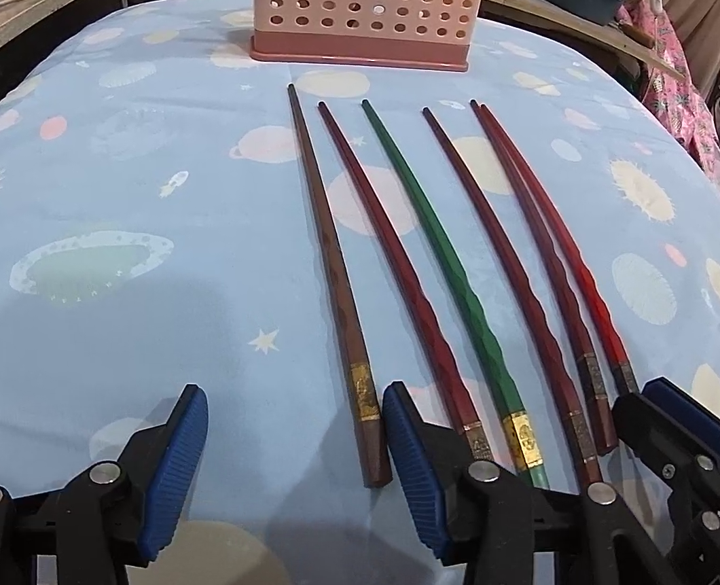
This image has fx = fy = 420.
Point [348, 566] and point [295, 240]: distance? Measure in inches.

4.8 inches

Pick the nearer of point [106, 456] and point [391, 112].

point [106, 456]

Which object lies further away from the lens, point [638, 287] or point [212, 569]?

point [638, 287]

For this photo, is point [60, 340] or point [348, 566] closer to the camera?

point [348, 566]

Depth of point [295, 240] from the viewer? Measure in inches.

6.6 inches

